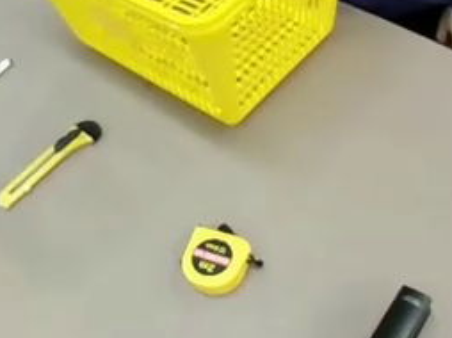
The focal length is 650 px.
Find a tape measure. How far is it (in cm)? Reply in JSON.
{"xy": [219, 257], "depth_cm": 59.2}
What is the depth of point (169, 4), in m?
0.845
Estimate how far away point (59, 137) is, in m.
0.762
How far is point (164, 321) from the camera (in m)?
0.591
